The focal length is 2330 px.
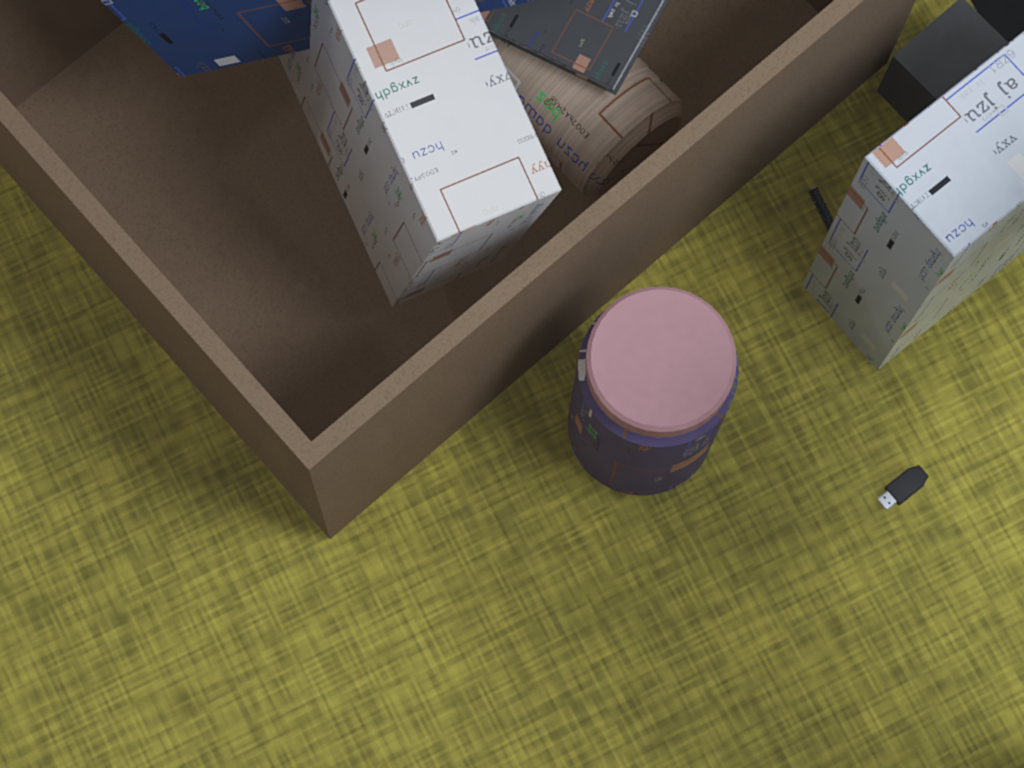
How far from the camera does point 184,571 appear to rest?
3.930 ft

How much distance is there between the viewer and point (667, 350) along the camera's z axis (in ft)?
3.566

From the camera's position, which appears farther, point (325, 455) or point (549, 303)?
point (549, 303)

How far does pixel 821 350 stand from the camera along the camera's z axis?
1234 mm

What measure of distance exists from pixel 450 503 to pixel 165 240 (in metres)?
0.208

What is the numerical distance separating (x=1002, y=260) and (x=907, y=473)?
121mm

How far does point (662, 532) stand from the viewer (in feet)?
3.963

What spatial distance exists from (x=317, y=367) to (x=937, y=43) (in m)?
0.367

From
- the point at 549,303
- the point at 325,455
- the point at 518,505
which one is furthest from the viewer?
the point at 518,505

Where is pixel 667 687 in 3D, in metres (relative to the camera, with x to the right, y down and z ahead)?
(0.079, 0.155, 1.188)

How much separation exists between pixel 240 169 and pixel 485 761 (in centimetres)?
34.1

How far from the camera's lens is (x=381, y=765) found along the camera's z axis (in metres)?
1.176

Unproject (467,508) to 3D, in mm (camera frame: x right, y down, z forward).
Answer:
(-23, 65, 1209)

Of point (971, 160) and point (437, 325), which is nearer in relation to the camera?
point (971, 160)

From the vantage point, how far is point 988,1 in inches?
90.63

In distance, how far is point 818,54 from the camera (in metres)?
1.124

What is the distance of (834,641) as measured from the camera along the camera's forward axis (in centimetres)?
119.6
